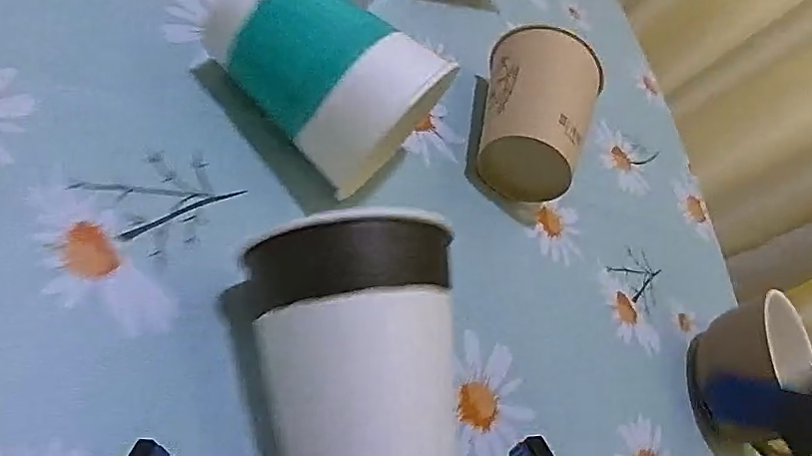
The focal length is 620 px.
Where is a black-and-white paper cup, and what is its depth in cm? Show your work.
Position in the image: (354, 290)
Opposite edges: (261, 367), (454, 361)
Size in pixels = √((454 - 261)² + (367 - 361)²) = 193 px
Real size ≈ 6.2 cm
Depth = focal length · real size / size in pixels = 620 · 6.2 / 193 = 19.9 cm
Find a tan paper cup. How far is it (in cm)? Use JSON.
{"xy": [542, 93], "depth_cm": 29.8}
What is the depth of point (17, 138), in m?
0.205
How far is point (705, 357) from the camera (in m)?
0.358
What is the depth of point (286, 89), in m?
0.231
